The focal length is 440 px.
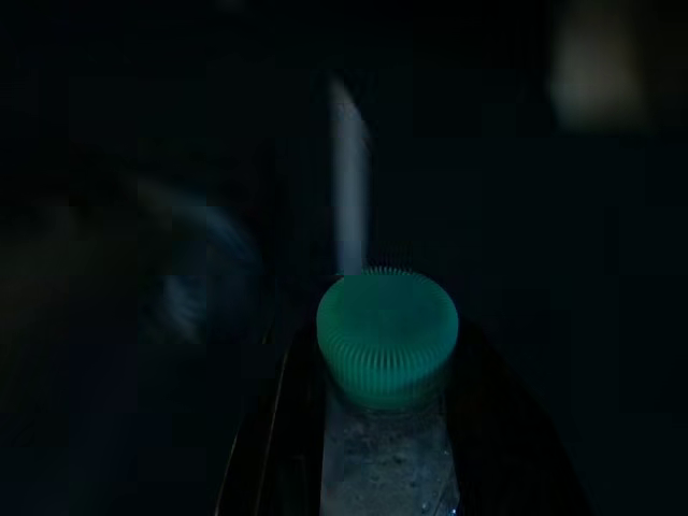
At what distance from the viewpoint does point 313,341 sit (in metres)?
0.087

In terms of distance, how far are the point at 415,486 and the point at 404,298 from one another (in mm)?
37

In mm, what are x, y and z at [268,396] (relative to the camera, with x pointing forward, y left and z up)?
(80, 14, -27)

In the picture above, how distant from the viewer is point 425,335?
0.074 metres

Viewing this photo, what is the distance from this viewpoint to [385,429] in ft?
0.268

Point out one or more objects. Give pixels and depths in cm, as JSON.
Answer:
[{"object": "teal cap", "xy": [387, 334], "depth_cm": 7.4}]

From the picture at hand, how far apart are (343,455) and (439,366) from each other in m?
0.027

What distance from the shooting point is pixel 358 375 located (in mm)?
73

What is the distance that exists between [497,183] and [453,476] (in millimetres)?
556

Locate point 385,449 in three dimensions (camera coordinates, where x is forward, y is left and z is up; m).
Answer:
(0.083, -0.008, -0.038)

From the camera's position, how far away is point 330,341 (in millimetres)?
75

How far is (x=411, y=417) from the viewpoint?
81mm

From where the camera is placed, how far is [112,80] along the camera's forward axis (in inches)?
22.12

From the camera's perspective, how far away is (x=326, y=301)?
0.283ft
